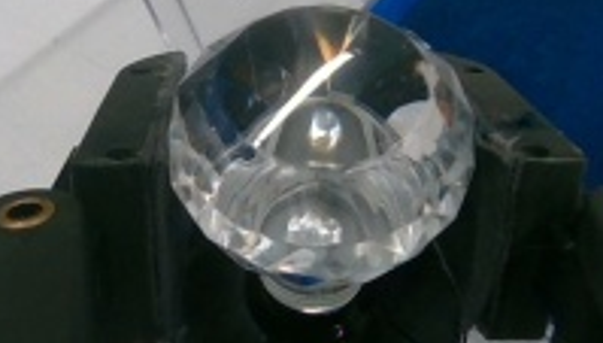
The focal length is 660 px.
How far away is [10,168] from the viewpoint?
0.167 m

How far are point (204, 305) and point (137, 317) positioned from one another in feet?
0.054

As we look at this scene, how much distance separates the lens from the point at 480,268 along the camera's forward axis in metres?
0.093

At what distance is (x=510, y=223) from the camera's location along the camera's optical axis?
3.34 inches

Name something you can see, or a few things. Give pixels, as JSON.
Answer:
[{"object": "black-based round stamp", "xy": [319, 183]}]

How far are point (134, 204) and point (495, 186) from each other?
0.046 meters

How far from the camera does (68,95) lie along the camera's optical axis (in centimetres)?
18.1

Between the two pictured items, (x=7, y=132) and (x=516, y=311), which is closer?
(x=516, y=311)

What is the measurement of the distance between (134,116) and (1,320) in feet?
0.120

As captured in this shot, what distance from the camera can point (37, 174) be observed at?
16.6 cm

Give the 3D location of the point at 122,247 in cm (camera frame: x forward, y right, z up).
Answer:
(8.2, -2.3, -1.0)

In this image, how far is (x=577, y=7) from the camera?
19.1cm

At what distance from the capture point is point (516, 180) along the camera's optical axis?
3.25 inches

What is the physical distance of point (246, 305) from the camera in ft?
0.330

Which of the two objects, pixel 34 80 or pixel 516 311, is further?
pixel 34 80

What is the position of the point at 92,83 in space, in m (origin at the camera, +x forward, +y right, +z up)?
(0.185, -0.060, 0.025)

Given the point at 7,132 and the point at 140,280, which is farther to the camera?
the point at 7,132

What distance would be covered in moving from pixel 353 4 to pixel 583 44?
6.8 centimetres
